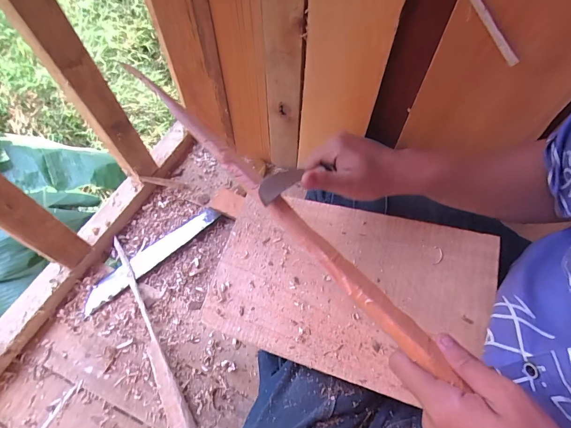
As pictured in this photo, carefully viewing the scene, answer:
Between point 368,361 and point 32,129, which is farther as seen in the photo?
point 32,129

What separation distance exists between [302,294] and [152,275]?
1.109ft

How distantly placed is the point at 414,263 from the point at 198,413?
0.390 m

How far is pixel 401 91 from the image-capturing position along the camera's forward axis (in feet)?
1.472

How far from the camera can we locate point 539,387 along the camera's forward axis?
0.252 m

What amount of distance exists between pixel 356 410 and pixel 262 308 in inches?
5.87

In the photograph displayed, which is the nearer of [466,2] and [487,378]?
[487,378]

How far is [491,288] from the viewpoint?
35.4cm

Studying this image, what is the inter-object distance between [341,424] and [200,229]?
0.421 meters

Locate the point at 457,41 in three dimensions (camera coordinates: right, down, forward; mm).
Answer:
(194, -194, 361)

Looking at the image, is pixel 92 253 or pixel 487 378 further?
pixel 92 253

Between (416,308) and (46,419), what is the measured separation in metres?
0.554

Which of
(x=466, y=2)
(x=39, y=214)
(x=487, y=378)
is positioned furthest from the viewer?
(x=39, y=214)

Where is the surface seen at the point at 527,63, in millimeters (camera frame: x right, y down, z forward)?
(266, -166, 353)

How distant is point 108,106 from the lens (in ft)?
1.703

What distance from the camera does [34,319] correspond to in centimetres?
52.3

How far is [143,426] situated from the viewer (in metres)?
0.480

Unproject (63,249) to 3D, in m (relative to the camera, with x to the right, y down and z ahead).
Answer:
(-0.368, 0.059, 0.533)

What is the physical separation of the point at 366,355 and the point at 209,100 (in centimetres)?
53.4

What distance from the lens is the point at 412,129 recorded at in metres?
0.484

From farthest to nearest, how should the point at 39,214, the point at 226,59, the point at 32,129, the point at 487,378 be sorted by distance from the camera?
the point at 32,129 > the point at 226,59 > the point at 39,214 > the point at 487,378

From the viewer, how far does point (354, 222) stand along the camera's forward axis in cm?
42.2

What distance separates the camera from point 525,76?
1.193ft
